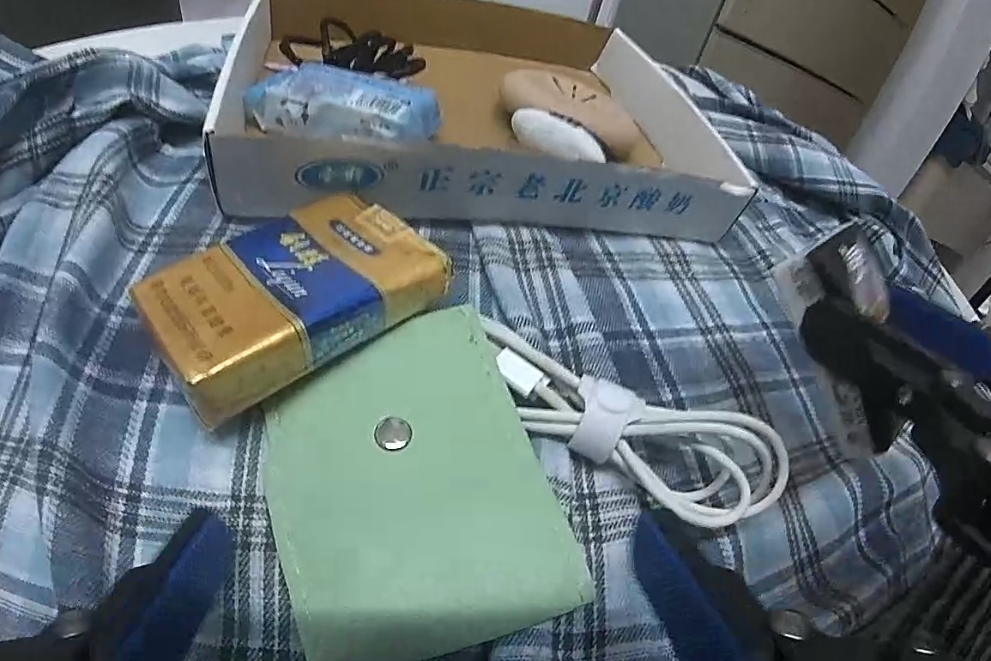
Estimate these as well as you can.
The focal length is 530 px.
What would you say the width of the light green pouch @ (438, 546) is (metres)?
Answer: Around 0.07 metres across.
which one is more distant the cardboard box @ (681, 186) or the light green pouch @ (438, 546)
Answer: Looks like the cardboard box.
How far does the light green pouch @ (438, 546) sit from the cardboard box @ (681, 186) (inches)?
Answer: Roughly 7 inches in a straight line.
